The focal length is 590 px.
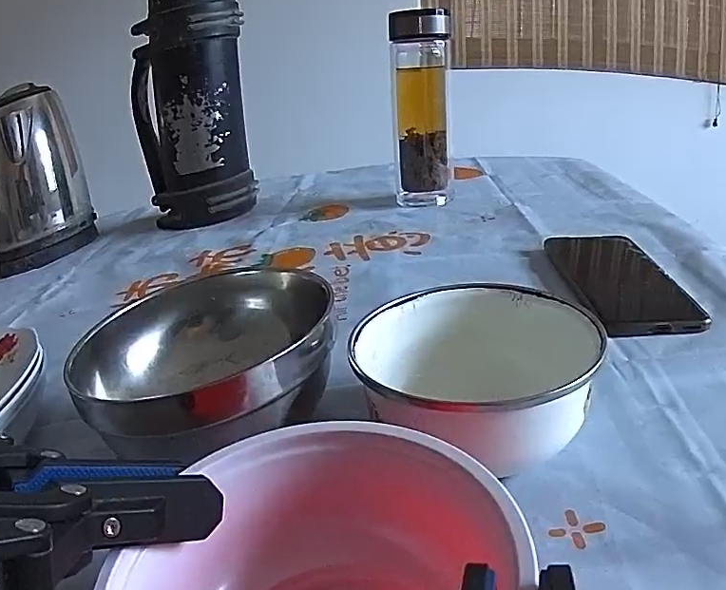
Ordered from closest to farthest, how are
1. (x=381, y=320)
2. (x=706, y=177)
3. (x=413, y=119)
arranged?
(x=381, y=320) < (x=413, y=119) < (x=706, y=177)

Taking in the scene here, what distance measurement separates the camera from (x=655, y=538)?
17.6 cm

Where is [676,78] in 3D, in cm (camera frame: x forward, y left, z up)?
(174.3, -101.5, 82.1)

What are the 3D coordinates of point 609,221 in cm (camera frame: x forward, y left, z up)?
(52.5, -23.1, 7.8)

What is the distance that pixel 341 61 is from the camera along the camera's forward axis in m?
1.822

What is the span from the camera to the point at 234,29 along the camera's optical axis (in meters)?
0.647

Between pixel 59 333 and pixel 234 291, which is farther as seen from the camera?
pixel 59 333

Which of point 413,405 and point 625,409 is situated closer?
point 413,405

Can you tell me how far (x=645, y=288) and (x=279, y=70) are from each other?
68.14 inches

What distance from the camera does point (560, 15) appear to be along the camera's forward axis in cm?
173.4

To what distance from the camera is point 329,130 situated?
191.4 cm

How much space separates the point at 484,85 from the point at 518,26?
0.239 meters

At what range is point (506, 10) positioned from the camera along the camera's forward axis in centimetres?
175.6

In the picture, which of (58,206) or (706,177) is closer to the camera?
(58,206)

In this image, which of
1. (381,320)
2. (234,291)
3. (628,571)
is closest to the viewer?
(628,571)

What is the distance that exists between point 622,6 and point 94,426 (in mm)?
2032

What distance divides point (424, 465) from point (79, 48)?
2212 millimetres

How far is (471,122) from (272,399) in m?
1.841

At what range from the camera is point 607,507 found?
19.5 centimetres

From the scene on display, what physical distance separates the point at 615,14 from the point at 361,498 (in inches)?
79.41

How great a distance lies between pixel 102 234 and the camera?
2.577ft

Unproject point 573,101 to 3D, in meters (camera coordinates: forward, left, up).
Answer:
(1.828, -0.665, 0.688)

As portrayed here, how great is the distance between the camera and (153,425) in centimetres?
20.4
